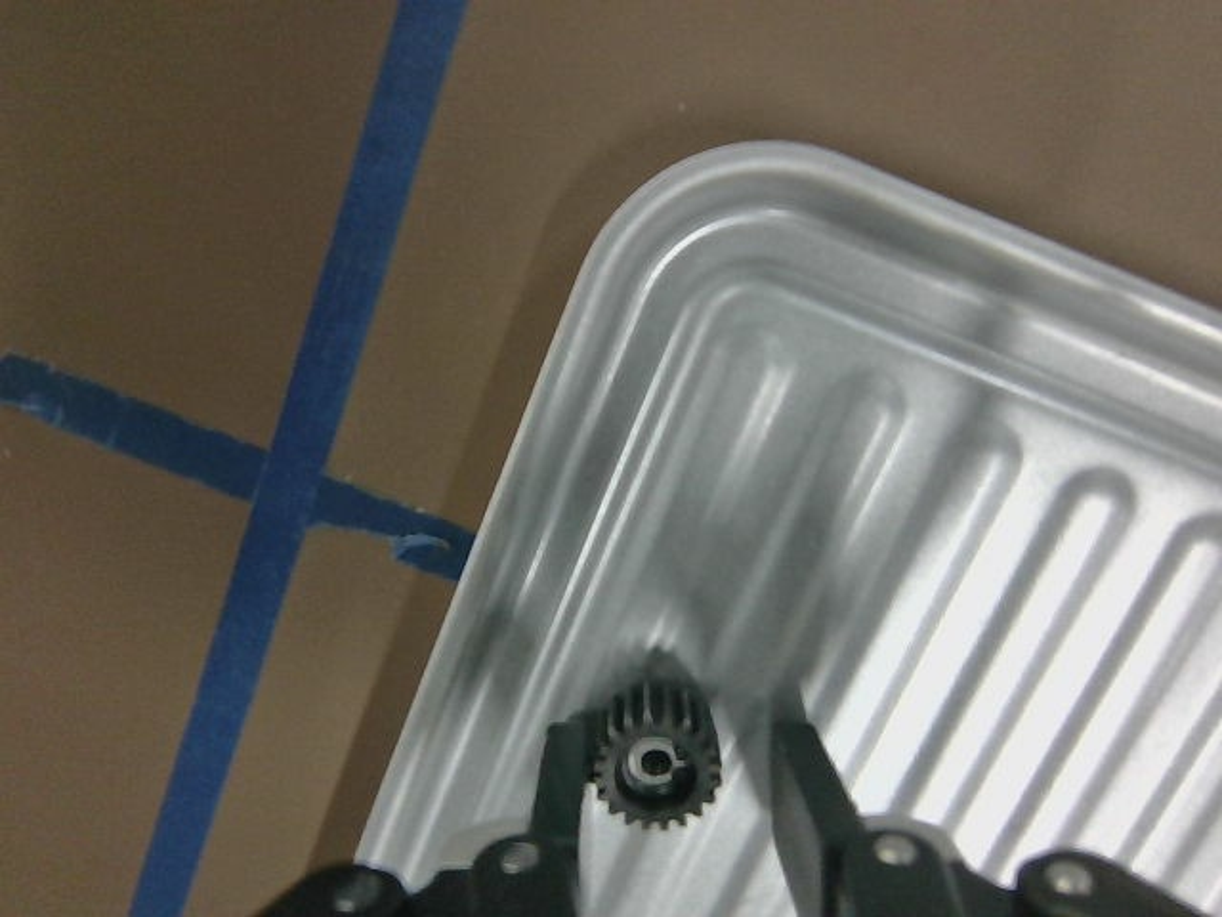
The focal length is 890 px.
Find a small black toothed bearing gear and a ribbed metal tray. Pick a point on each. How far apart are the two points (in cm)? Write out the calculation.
Small black toothed bearing gear: at (659, 755), depth ≈ 14.0 cm
Ribbed metal tray: at (867, 449), depth ≈ 14.1 cm
Gap in the image plane ≈ 5.8 cm
Depth gap = 14.1 − 14.0 = 0.1 cm
Total distance = √(gap in the image plane² + depth gap²) = √(5.8² + 0.1²) = 5.8 cm
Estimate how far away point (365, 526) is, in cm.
14.9
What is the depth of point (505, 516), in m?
0.143
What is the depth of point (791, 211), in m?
0.131
